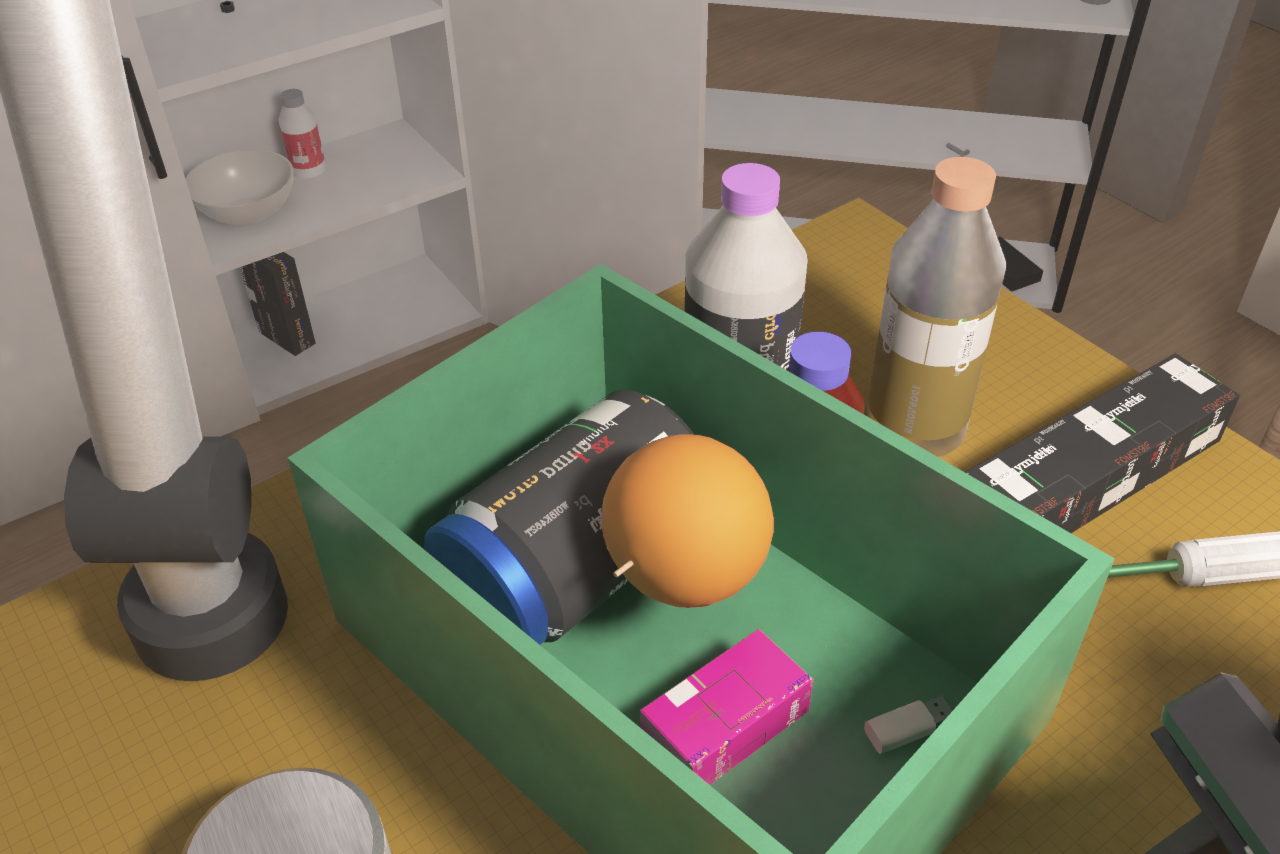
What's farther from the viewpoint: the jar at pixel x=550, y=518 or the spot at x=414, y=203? spot at x=414, y=203
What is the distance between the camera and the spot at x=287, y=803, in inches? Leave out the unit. 20.6
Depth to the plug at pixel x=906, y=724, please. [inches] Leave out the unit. 22.6
